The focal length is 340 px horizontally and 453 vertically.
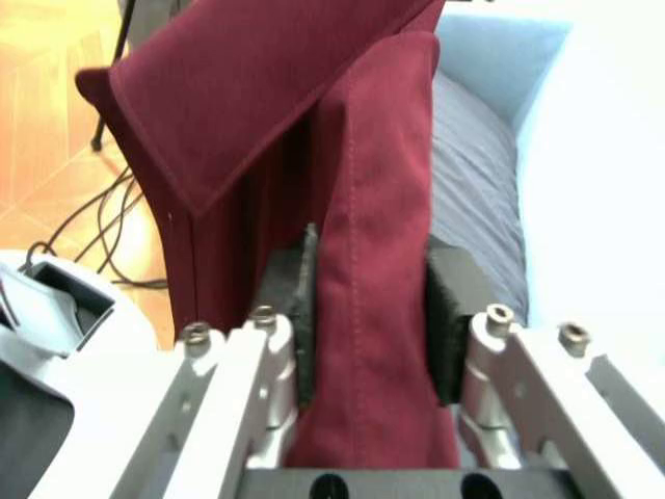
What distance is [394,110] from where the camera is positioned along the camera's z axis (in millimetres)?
132

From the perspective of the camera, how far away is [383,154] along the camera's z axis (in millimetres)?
126

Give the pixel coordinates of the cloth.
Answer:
(374, 269)

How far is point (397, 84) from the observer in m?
0.134

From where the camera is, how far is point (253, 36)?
0.131m

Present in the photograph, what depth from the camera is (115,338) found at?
27.56 inches

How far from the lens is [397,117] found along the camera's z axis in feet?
0.434

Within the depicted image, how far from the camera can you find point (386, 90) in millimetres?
133
